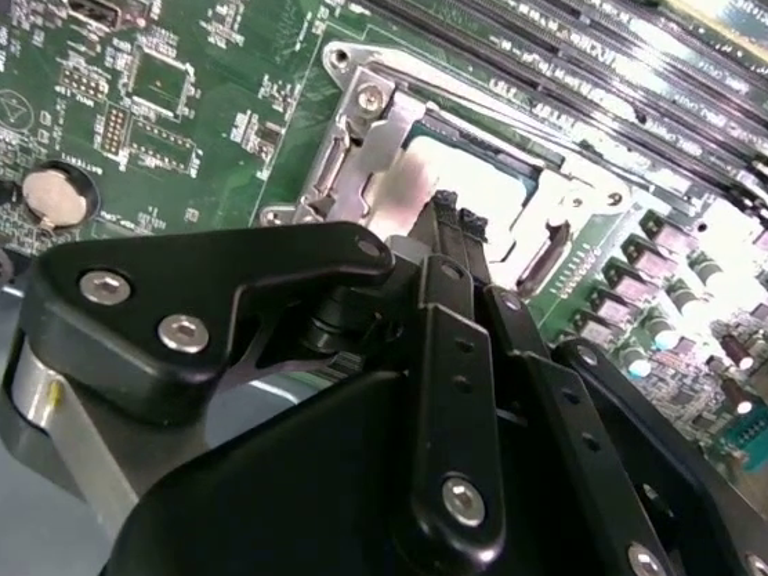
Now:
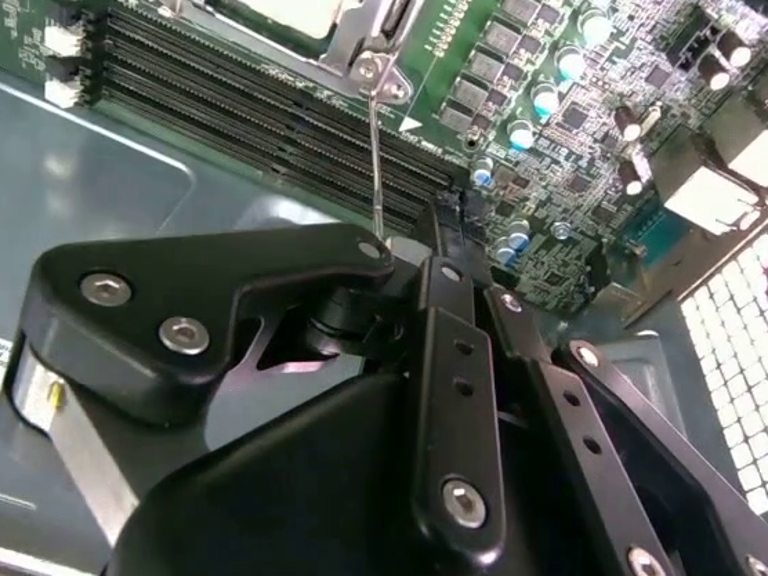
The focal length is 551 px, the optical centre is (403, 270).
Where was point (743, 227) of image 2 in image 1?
out of view
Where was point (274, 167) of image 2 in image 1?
hidden
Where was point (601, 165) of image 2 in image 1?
[704, 381]
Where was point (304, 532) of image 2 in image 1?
on the gripper
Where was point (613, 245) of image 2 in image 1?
[710, 447]
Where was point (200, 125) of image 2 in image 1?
hidden
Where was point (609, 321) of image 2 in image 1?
hidden
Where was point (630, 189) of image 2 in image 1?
[741, 408]
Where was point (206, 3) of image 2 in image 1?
hidden
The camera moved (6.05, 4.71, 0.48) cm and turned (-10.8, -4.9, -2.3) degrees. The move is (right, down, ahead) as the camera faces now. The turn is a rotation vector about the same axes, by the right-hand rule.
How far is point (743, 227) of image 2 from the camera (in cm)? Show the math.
Same point in image 1: out of view, so can't triangulate
Estimated depth ≈ 17.2 cm
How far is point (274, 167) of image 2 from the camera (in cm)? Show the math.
Same point in image 1: hidden, so can't triangulate
Estimated depth ≈ 21.6 cm
